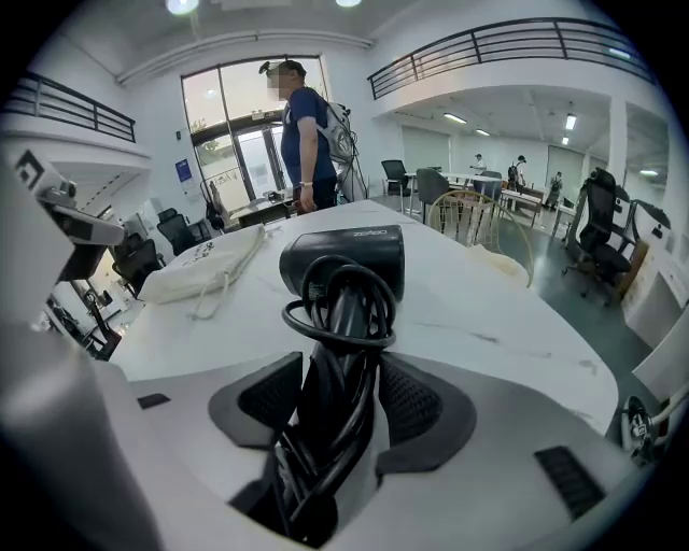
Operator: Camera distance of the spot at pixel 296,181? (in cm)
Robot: ~93.4 centimeters
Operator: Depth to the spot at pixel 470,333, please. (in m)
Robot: ~0.113 meters
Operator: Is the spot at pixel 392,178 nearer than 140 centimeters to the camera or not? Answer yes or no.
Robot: no
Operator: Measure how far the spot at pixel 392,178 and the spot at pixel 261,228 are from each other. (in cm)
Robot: ~268.2 centimeters
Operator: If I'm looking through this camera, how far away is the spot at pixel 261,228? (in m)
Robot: ~0.405 meters
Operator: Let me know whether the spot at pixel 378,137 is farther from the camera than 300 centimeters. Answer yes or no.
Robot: yes
